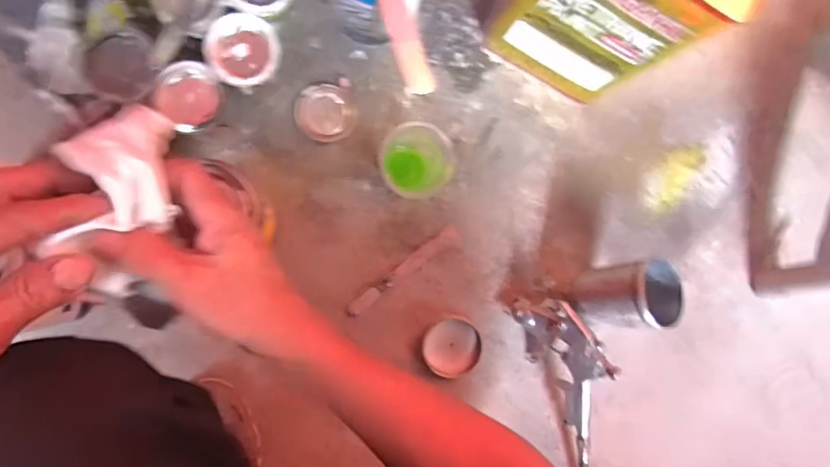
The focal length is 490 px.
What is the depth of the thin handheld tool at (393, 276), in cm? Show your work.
Opposite edges: (346, 315), (455, 232)
Real size across the view ≈ 17.1 cm
Size in the image = √((455 − 346)² + (315 − 232)²) = 137 px
Depth = focal length × real size / size in the image = 490 × 17.1 / 137 = 61.2 cm
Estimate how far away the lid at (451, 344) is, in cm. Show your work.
Opposite edges: (451, 317), (451, 379)
Real size across the view ≈ 7.9 cm
Size in the image = 379 − 317 = 62 px
Depth = focal length × real size / size in the image = 490 × 7.9 / 62 = 62.4 cm
